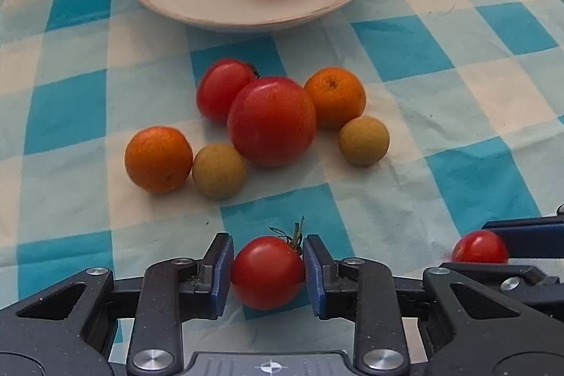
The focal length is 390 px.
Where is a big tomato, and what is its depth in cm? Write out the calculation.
Position in the image: (272, 113)
Edges: (236, 149), (307, 95)
Size in pixels = √((307 − 236)² + (149 − 95)²) = 89 px
True size ≈ 4.1 cm
Depth = focal length × true size / size in pixels = 390 × 4.1 / 89 = 18.0 cm
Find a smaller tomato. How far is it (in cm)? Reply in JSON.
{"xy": [481, 245], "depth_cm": 14.7}
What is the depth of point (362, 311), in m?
0.08
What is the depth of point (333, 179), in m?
0.19
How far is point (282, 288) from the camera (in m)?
0.14
